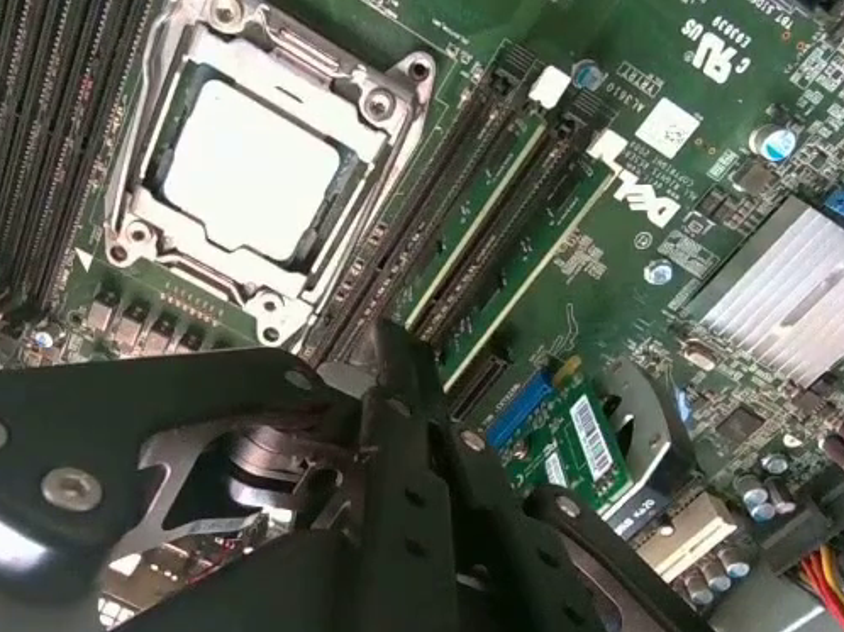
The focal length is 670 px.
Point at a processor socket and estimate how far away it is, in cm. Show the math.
Pixel: (266, 148)
Edges: (216, 295), (303, 28)
Span in the image = √((303 − 216)² + (295 − 28)²) = 281 px
True span ≈ 8.2 cm
Depth = focal length × true span / span in the image = 670 × 8.2 / 281 = 19.6 cm
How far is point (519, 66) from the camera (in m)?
0.162
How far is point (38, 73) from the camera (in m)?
0.190
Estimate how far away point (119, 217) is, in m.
0.210
